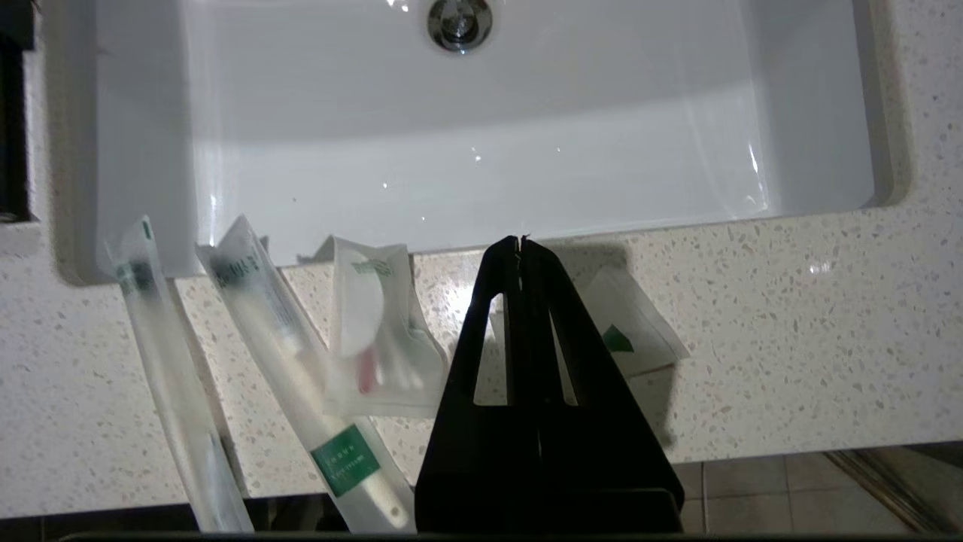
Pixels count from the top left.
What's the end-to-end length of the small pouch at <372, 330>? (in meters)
That's around 0.094 m.
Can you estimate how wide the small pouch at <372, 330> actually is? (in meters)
It measures about 0.055 m.
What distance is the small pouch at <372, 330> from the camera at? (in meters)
Around 0.261 m.
